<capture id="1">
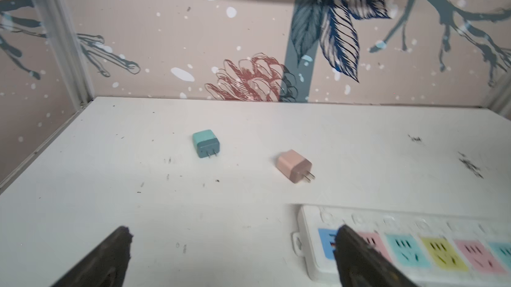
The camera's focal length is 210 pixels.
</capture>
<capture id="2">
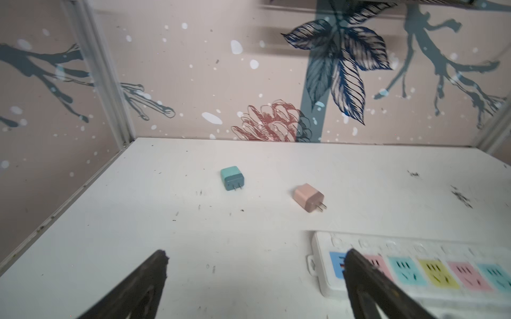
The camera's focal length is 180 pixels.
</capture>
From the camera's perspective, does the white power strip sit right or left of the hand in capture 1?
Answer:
Right.
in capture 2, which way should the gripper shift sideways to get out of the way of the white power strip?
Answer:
Left.
